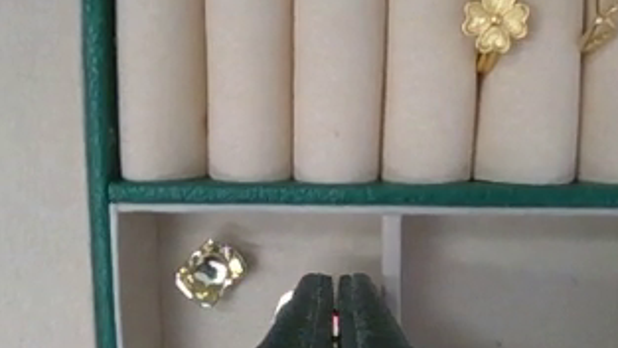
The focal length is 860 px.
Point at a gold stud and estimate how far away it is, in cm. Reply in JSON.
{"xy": [212, 273], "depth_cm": 15.7}
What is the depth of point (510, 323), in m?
0.16
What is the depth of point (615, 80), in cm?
13.7
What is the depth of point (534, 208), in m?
0.14
